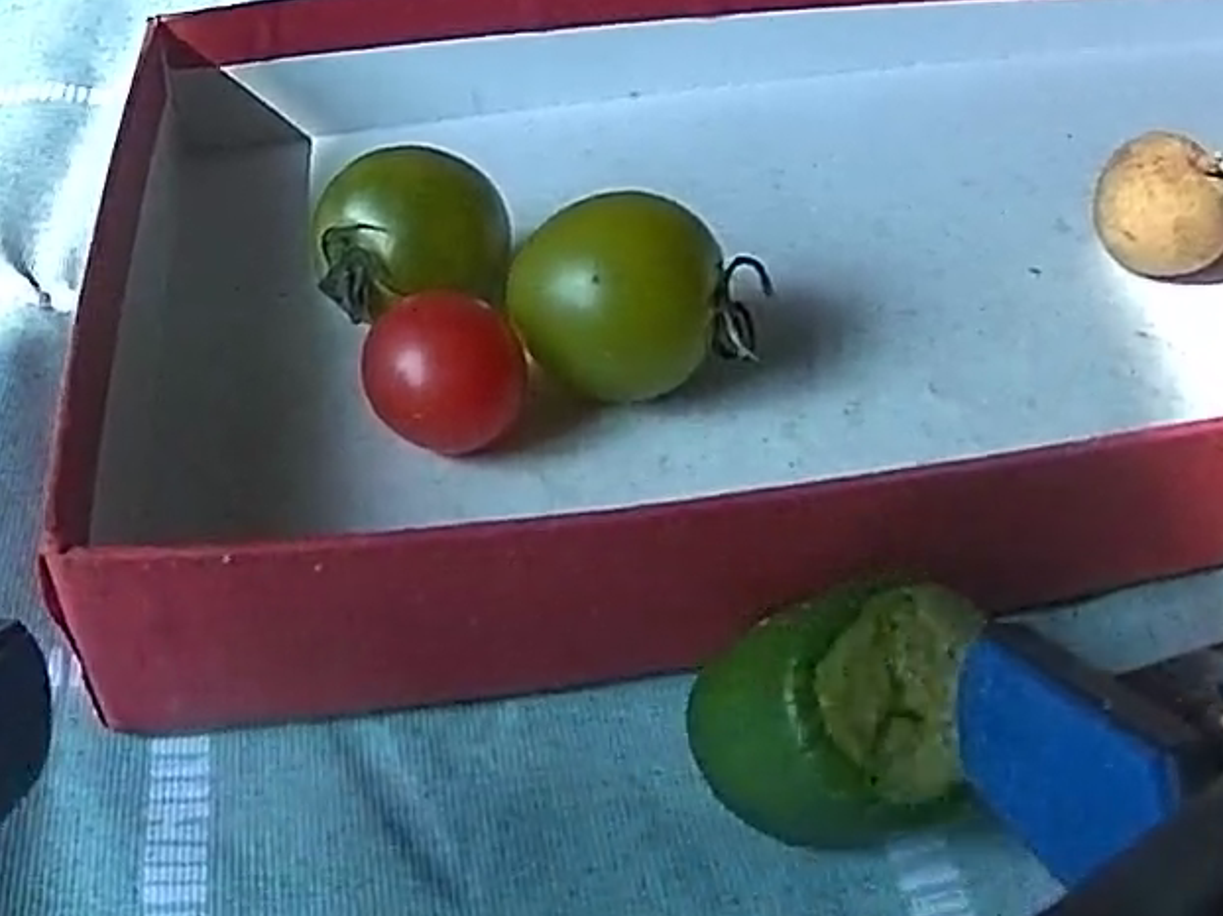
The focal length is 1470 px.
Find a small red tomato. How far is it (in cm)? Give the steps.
Position in the image: (443, 360)
Edge pixels: (360, 373), (525, 373)
Size in the image = 525 - 360 = 165 px
True size ≈ 2.6 cm
Depth = focal length × true size / size in the image = 1470 × 2.6 / 165 = 23.2 cm
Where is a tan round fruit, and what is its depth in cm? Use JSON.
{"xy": [1163, 201], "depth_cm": 25.7}
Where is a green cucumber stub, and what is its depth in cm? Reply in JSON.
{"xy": [824, 734], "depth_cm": 15.3}
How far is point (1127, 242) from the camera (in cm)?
26.2
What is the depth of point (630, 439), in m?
0.24
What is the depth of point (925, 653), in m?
0.16
